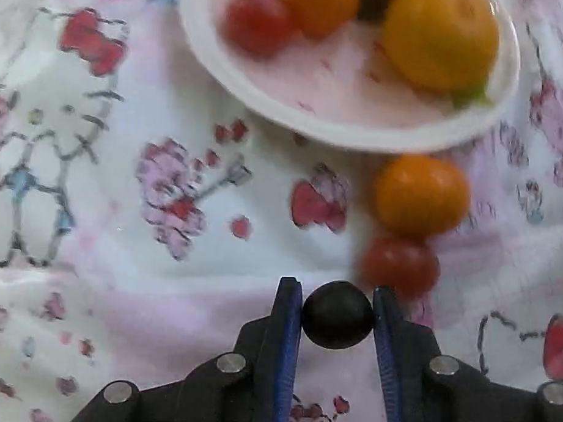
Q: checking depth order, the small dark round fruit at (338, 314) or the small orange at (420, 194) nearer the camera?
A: the small dark round fruit
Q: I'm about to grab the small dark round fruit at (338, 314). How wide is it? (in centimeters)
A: 2.2 cm
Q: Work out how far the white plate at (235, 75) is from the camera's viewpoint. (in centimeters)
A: 15.7 cm
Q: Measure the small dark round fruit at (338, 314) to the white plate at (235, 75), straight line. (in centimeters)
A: 11.1 cm
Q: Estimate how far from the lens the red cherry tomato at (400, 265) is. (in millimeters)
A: 150 mm
